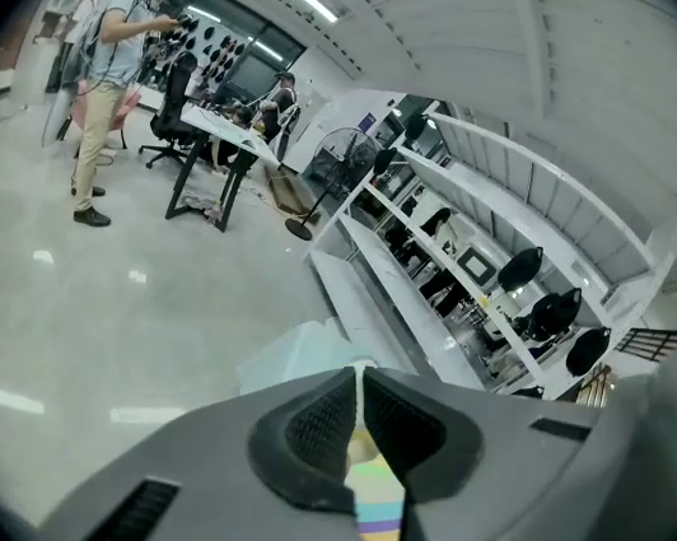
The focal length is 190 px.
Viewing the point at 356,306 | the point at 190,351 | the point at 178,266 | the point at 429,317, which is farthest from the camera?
the point at 356,306

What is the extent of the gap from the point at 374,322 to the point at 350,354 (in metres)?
1.267

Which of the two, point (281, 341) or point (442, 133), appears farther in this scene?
point (442, 133)

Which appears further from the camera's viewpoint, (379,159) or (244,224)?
(244,224)

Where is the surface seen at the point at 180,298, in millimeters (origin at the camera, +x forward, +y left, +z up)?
(911, 890, -149)

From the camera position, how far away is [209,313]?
38.49 inches

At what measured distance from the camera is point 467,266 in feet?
3.495

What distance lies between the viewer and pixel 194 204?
4.579 feet

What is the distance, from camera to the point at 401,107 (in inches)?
167.26

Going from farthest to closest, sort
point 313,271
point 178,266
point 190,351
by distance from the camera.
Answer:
point 313,271
point 178,266
point 190,351

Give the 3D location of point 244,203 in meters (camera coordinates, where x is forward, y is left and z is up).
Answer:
(2.120, 1.117, 0.802)

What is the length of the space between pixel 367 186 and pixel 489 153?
1.040 meters

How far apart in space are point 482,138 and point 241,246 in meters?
2.076

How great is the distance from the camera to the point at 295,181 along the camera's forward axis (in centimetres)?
365.9

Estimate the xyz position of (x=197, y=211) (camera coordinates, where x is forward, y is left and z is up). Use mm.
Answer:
(1477, 1249, 521)

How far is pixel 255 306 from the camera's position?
1235 mm

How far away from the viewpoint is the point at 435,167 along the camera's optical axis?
3.816 feet

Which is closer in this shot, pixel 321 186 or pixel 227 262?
pixel 227 262

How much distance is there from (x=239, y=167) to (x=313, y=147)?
10.314 ft

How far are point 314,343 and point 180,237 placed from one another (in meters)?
1.372

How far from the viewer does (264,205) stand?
7.898 feet

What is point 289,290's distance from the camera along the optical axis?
157.0 centimetres

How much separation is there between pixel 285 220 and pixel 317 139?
251.9 cm
